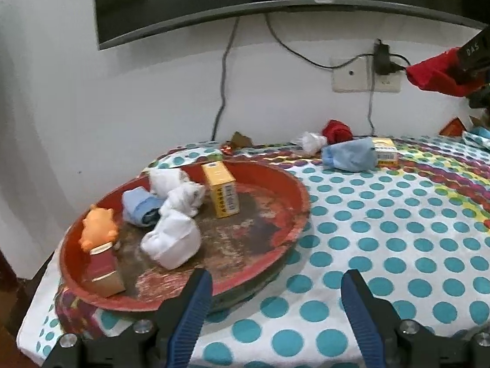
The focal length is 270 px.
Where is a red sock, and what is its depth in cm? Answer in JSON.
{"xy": [337, 130], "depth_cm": 54.0}
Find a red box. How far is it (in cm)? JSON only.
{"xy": [104, 271], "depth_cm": 23.3}
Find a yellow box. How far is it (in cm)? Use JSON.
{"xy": [384, 152], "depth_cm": 46.2}
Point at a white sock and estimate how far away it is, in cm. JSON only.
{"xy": [311, 141], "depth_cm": 53.6}
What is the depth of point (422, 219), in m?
0.32
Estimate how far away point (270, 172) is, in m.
0.41
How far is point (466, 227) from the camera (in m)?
0.29
